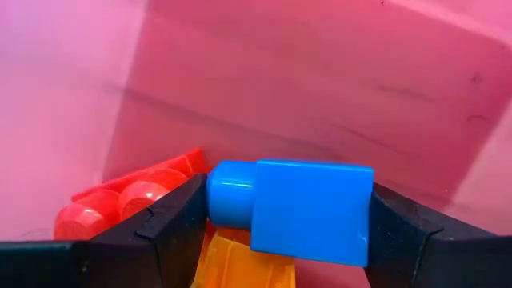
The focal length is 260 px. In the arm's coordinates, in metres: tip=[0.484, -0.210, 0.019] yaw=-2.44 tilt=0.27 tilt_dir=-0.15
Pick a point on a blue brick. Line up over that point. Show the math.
Blue brick: pixel (308, 210)
Spot straight below the gripper: (280, 187)
Error right in the picture ≈ 0.011 m
Error up in the picture ≈ 0.001 m
Picture right, in the arm's axes = (cos(yaw), sin(yaw)) = (cos(-2.44), sin(-2.44)) = (-0.764, -0.645)
Picture up, in the arm's axes = (-sin(yaw), cos(yaw)) = (0.645, -0.764)
Move = error right × picture right + error up × picture up = 0.011 × (-0.764, -0.645) + 0.001 × (0.645, -0.764) = (-0.008, -0.008) m
New position = tip + move = (0.484, -0.210) + (-0.008, -0.008) = (0.476, -0.218) m
Length of the move = √((-0.008)² + (-0.008)²) = 0.011 m
Lined up to begin with (within 0.02 m)? 0.011 < 0.02, so yes
